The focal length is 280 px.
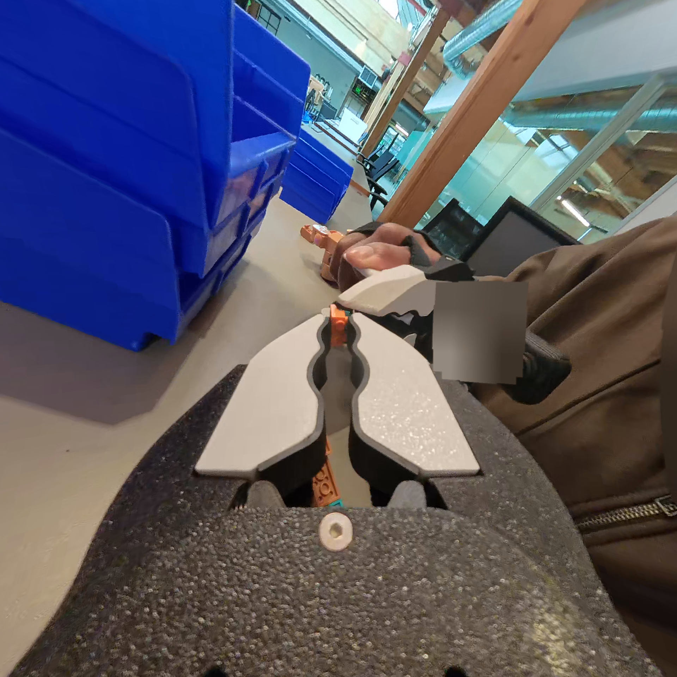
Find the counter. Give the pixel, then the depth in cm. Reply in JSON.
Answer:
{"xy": [55, 457], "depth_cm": 12.5}

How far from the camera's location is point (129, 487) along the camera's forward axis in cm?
6.0

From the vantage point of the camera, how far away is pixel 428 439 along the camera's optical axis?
70 mm

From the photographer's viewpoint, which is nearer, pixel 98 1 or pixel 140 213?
pixel 98 1

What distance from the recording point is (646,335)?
245 mm

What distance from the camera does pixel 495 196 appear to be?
330.5 centimetres

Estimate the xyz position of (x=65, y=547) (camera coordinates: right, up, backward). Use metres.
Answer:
(-0.105, -0.080, -0.109)

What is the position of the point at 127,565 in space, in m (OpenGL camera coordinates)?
(-0.036, -0.039, -0.049)

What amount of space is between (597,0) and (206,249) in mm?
5485

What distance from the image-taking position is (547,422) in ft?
0.852

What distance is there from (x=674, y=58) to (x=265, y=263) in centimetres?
344.9

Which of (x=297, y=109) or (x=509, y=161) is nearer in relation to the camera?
(x=297, y=109)

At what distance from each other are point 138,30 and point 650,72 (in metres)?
3.619

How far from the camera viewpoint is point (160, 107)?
0.310ft

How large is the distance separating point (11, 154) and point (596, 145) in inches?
133.81

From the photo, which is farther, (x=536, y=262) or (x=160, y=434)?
(x=536, y=262)

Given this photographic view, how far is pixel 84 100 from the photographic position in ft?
0.311

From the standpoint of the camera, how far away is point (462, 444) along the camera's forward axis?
0.069 m
